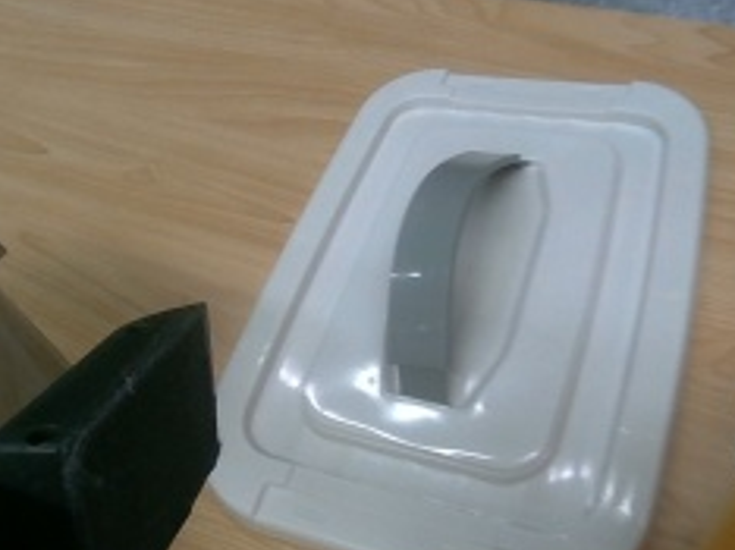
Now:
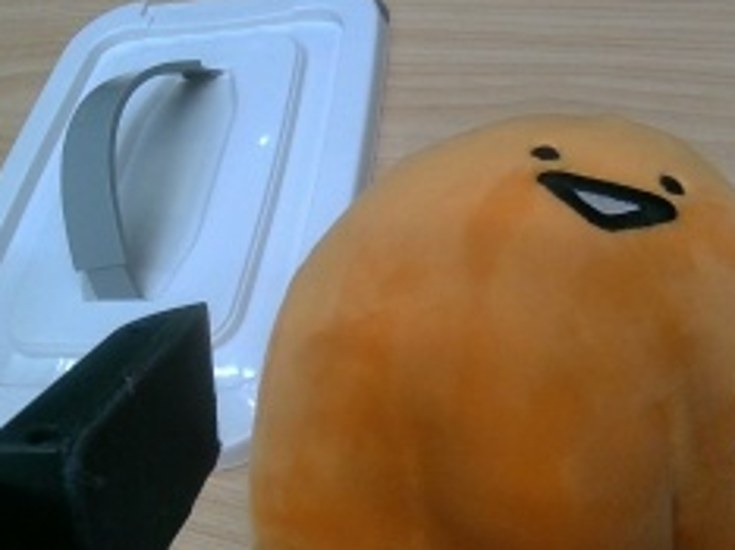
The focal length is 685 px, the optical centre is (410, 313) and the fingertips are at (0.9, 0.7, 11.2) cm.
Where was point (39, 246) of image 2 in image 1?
[335, 318]
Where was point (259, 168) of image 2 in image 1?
[575, 282]
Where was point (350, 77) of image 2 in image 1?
[676, 199]
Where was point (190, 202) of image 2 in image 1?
[497, 304]
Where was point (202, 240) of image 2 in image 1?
[515, 352]
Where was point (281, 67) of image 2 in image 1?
[596, 172]
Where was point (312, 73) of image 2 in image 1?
[628, 185]
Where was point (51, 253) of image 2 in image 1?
[349, 330]
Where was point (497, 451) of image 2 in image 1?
out of view
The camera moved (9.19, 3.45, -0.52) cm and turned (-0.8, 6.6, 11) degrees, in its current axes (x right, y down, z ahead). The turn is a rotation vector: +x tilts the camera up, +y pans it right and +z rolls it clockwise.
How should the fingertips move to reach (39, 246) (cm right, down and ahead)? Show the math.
Same point in image 1: (335, 318)
Lens distortion: small
Corrected for the turn = (335, 318) rotated by (0.8, -6.6, -11) degrees = (256, 331)
Disparity in x = 256 − 39 = 217 px
Pixels from centre = 256 − 410 = -154 px
Depth = (focal length × move right − pixels from centre × move ahead) ÷ disparity = (685 × 9.19 − (-154) × (-0.52)) ÷ 217 = (6295.15 − 80.08) ÷ 217 = 6215.07 ÷ 217 = 28.6 cm
Right of the camera ≈ -15.6 cm
Down from the camera ≈ -2.8 cm
From the fingertips = (right, down, depth) − fingertips = (-15.6, -2.8, 28.6) − (0.9, 0.7, 11.2) = (-16.5, -3.5, 17.4) cm
If I closed now, would that point be between the fingertips? no
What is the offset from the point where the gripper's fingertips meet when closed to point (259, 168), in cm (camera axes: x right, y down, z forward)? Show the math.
Same point in image 1: (575, 282)
Lens distortion: small
Corrected for the turn = (575, 282) rotated by (0.8, -6.6, -11) degrees = (484, 250)
Disparity in x = 484 − 259 = 225 px
Pixels from centre = 484 − 410 = 74 px
Depth = (focal length × move right − pixels from centre × move ahead) ÷ disparity = (685 × 9.19 − 74 × (-0.52)) ÷ 225 = (6295.15 − (-38.48)) ÷ 225 = 6333.63 ÷ 225 = 28.1 cm
Right of the camera = (x − centre x) × depth ÷ focal length = (259 − 410) × 28.1 ÷ 685 = -6.2 cm
Down from the camera = (y − centre y) × depth ÷ focal length = (168 − 313) × 28.1 ÷ 685 = -5.9 cm
From the fingertips = (right, down, depth) − fingertips = (-6.2, -5.9, 28.1) − (0.9, 0.7, 11.2) = (-7.1, -6.6, 16.9) cm
If I closed now, would that point be between the fingertips? no
